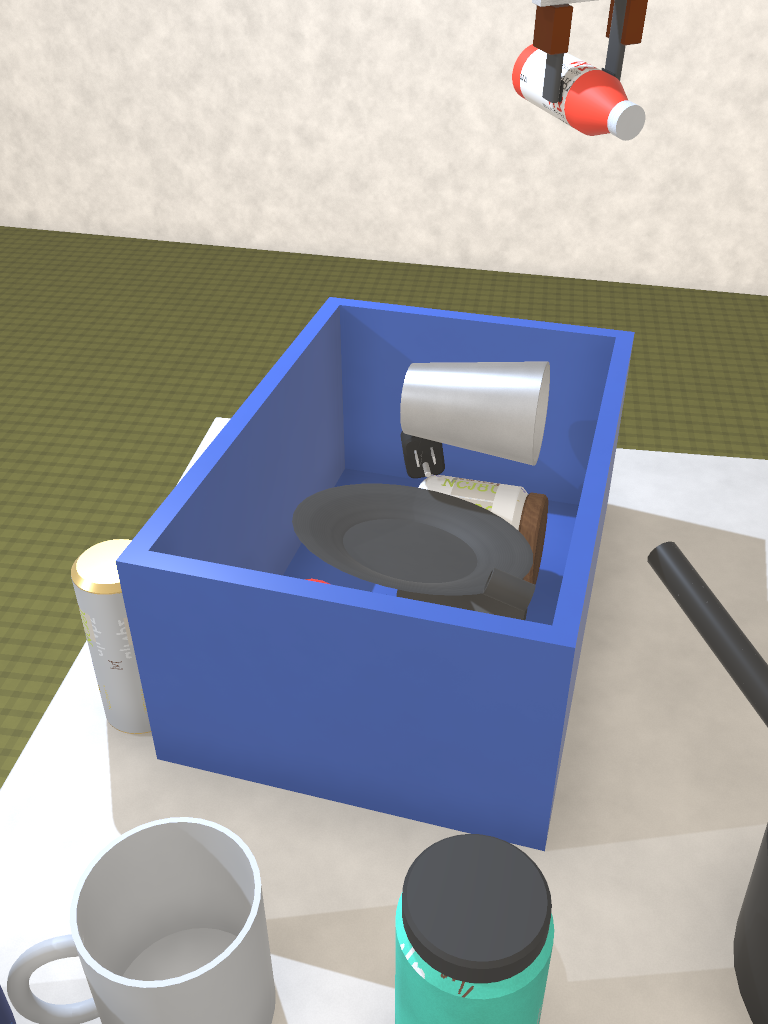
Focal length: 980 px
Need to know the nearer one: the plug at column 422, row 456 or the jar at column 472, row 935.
The jar
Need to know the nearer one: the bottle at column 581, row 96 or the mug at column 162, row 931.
The mug
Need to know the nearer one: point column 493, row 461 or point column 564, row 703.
Point column 564, row 703
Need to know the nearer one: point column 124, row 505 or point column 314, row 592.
Point column 314, row 592
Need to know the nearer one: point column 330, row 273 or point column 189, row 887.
Point column 189, row 887
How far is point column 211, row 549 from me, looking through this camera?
Around 656 millimetres
